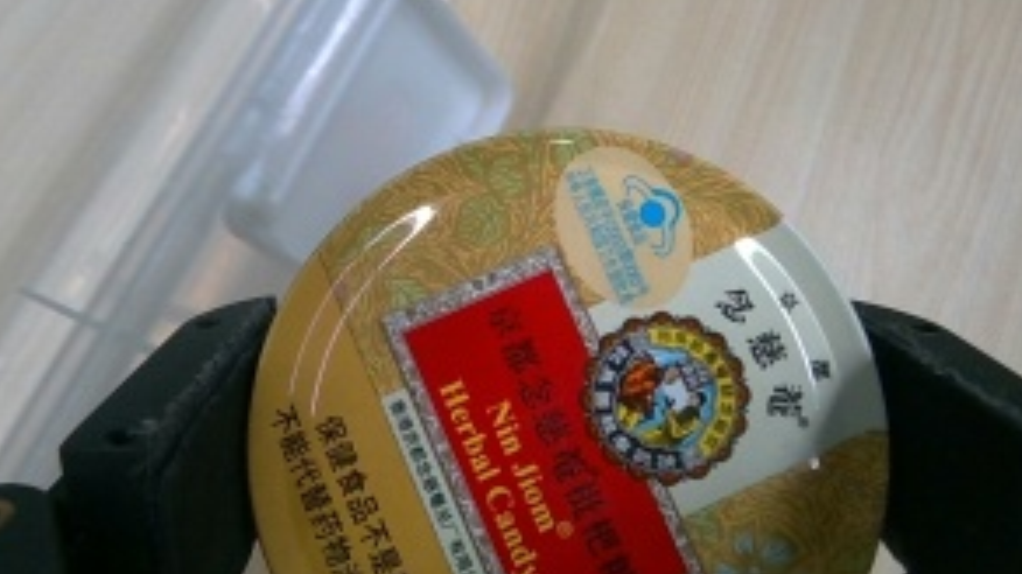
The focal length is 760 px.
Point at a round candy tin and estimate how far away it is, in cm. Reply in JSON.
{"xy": [572, 446], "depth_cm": 7.8}
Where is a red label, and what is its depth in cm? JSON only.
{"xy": [572, 516], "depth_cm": 7.8}
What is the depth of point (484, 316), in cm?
7.9
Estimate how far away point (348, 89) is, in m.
0.156
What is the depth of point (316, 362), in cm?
7.9
